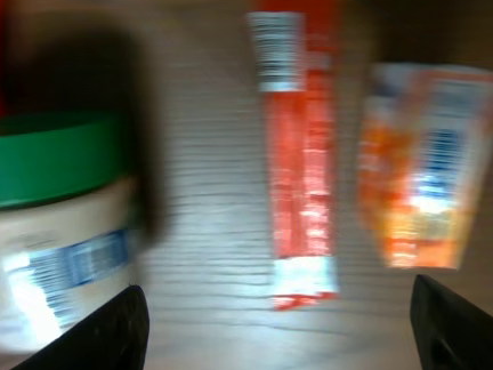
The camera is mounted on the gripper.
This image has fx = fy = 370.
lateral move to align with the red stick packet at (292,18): Right by 0.009 m
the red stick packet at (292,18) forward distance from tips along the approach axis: 0.096 m
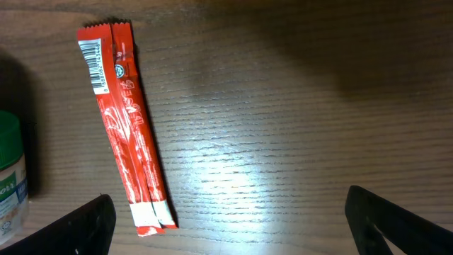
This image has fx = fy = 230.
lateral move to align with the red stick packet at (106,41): Left by 0.070 m
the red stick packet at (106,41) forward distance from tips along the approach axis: 0.072 m
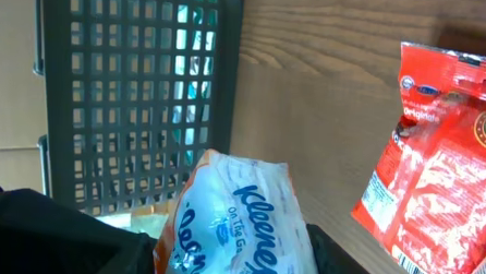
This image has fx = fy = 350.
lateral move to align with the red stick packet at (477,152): Right by 0.143 m
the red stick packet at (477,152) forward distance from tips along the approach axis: 0.101 m
